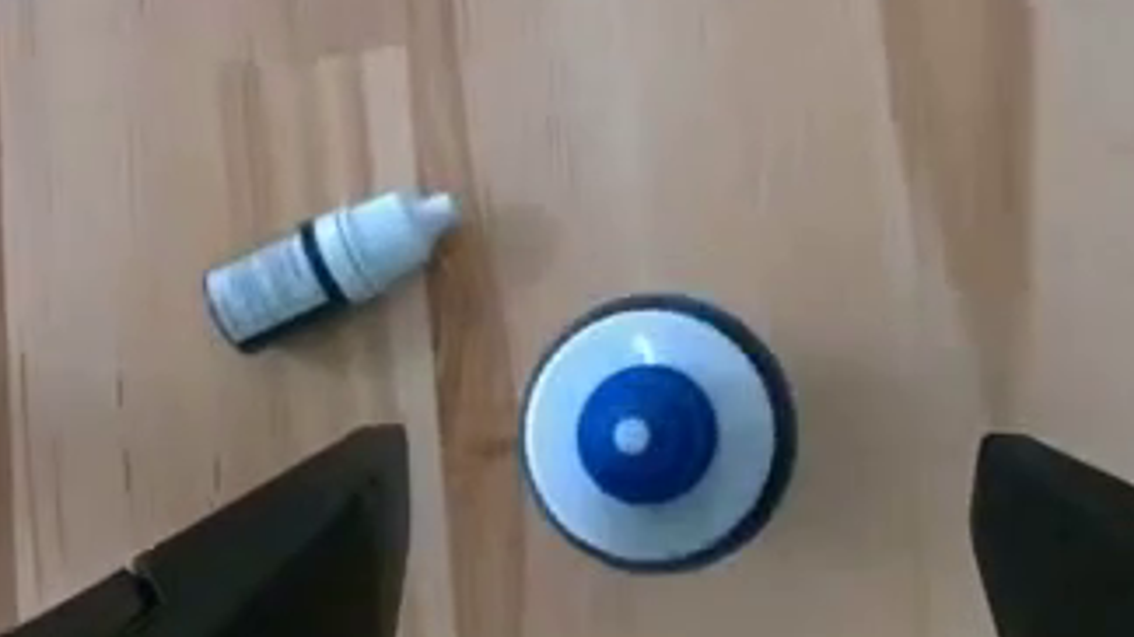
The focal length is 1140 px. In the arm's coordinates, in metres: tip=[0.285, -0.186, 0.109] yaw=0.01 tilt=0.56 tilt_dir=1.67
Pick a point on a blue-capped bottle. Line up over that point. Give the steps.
Blue-capped bottle: at (656, 425)
Going straight down, the gripper lands at: (713, 496)
Error right in the image ≈ -0.006 m
Error up in the image ≈ 0.008 m
Image right, in the arm's axes = (cos(yaw), sin(yaw)) = (cos(0.01), sin(0.01)) = (1.000, 0.010)
Image up, in the arm's axes = (-sin(yaw), cos(yaw)) = (-0.010, 1.000)
Move = error right × image right + error up × image up = -0.006 × (1.000, 0.010) + 0.008 × (-0.010, 1.000) = (-0.006, 0.008) m
New position = tip + move = (0.285, -0.186) + (-0.006, 0.008) = (0.279, -0.178) m
Length of the move = √((-0.006)² + 0.008²) = 0.010 m
Already lined up (within 0.02 m)? 0.010 < 0.02, so yes
